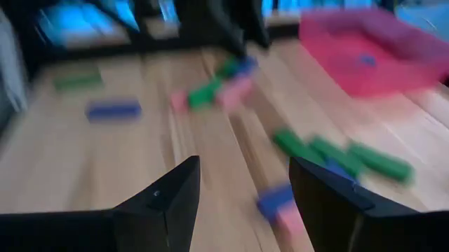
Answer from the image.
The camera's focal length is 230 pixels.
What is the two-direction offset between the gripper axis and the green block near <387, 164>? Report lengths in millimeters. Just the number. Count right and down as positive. [+179, +84]
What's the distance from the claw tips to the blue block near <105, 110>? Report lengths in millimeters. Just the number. 307
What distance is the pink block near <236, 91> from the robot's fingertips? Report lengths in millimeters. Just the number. 281
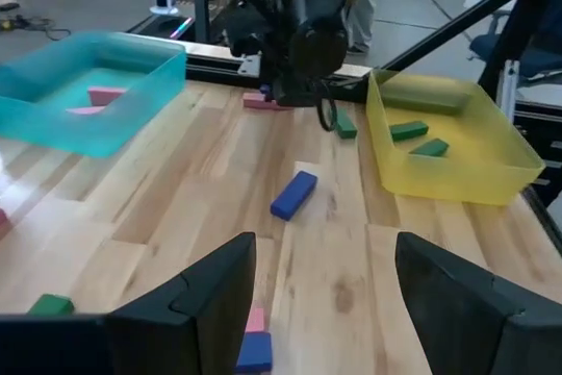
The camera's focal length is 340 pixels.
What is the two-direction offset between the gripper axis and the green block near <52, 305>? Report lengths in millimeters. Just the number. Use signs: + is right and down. [-204, +119]
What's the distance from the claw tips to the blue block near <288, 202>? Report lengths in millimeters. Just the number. 271
